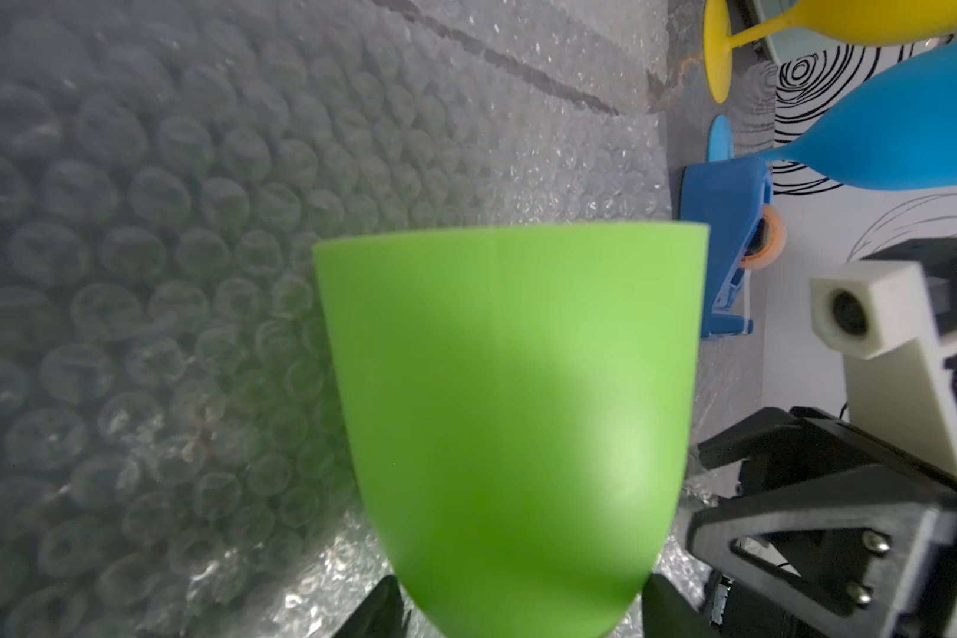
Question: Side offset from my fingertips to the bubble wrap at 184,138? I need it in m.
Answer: Approximately 0.066 metres left.

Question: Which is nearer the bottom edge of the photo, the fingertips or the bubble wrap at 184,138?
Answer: The fingertips are closer to the bottom edge than the bubble wrap at 184,138.

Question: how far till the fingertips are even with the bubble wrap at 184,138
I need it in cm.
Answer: 2.5 centimetres or so.

